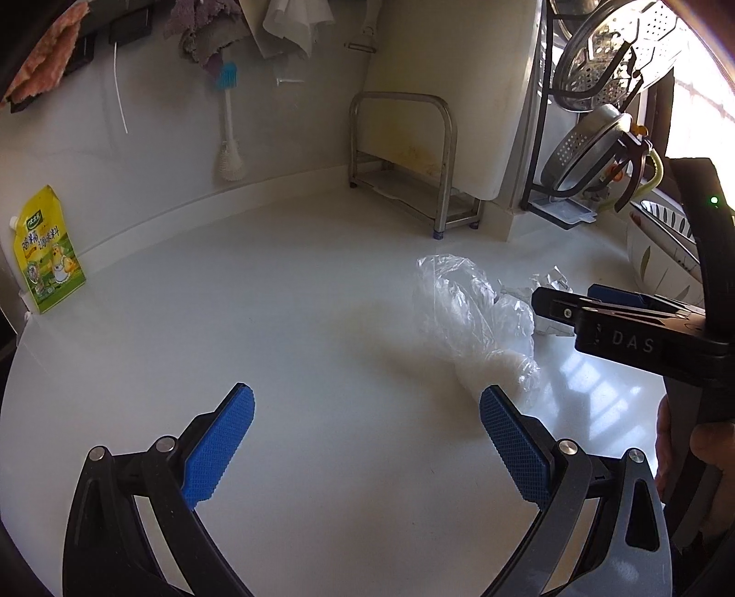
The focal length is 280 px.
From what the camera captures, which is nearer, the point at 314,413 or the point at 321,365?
the point at 314,413

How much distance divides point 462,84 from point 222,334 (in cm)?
33.4

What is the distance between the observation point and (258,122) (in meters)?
0.318

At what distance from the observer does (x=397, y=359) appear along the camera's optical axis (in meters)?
0.198

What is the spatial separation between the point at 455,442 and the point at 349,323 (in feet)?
0.394

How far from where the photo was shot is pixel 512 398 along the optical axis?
0.144 m

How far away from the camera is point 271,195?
15.76 inches

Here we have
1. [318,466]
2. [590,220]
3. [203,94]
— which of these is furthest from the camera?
[590,220]

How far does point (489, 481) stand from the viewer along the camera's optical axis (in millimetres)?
131

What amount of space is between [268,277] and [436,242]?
0.193 metres

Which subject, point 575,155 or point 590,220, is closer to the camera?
point 575,155

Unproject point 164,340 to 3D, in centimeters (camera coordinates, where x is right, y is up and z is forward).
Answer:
(-18.1, -2.9, 20.1)

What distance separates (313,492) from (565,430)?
0.561ft

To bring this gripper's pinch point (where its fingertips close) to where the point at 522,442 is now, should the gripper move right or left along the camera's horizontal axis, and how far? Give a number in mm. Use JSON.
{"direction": "right", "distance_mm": 49}

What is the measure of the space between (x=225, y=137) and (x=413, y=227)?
0.971 feet

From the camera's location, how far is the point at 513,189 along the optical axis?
30.1 cm

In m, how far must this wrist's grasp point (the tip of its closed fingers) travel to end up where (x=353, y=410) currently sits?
0.049

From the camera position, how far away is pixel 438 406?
170 mm

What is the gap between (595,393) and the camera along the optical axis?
0.167m

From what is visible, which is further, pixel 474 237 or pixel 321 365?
pixel 474 237

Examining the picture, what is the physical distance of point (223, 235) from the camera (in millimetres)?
333

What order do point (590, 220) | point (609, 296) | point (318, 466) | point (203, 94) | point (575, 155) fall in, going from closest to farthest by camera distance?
point (318, 466), point (609, 296), point (575, 155), point (203, 94), point (590, 220)

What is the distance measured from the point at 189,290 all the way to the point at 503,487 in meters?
0.318

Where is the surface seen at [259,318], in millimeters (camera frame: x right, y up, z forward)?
(-92, -10, 225)

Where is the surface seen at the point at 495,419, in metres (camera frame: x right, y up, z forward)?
(0.049, -0.043, 0.094)

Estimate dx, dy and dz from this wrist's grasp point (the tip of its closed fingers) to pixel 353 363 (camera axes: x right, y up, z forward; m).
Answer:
(-0.010, -0.005, 0.065)

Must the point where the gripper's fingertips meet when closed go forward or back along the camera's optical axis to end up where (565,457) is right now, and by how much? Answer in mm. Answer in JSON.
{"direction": "back", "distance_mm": 73}
